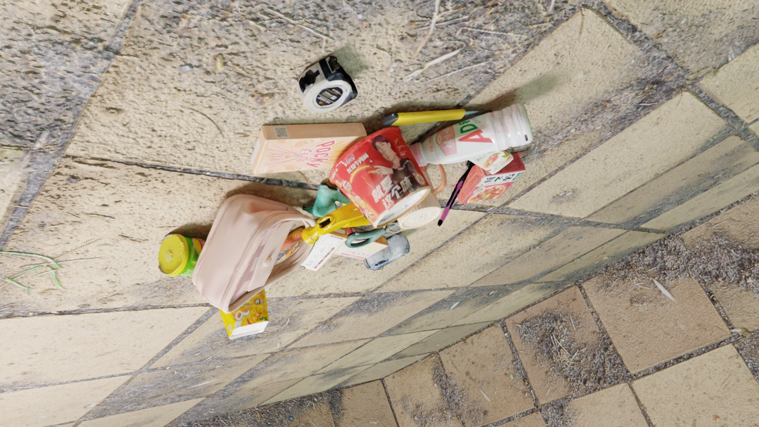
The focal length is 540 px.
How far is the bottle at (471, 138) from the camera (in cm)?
89.5
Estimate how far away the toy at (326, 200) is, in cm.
96.0
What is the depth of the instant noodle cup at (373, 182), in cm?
84.5
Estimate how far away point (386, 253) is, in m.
1.268
